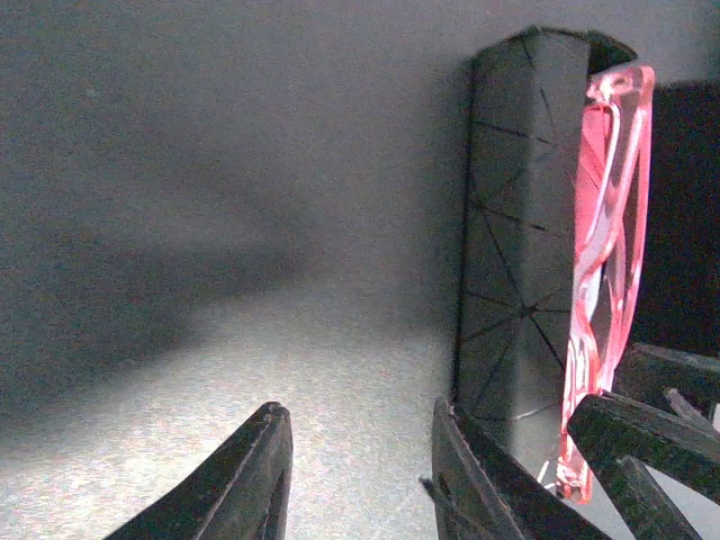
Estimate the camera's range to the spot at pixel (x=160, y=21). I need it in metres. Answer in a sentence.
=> The camera is separated from the spot at pixel (x=160, y=21) by 0.10 metres.
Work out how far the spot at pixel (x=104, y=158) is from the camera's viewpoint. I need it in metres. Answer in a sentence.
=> The photo places the spot at pixel (x=104, y=158) at a depth of 0.10 metres.
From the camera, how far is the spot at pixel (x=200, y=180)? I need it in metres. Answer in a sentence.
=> From the viewpoint of this photo, the spot at pixel (x=200, y=180) is 0.11 metres away.
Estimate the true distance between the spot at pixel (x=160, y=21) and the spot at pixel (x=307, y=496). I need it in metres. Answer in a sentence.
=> The distance from the spot at pixel (x=160, y=21) to the spot at pixel (x=307, y=496) is 0.14 metres.
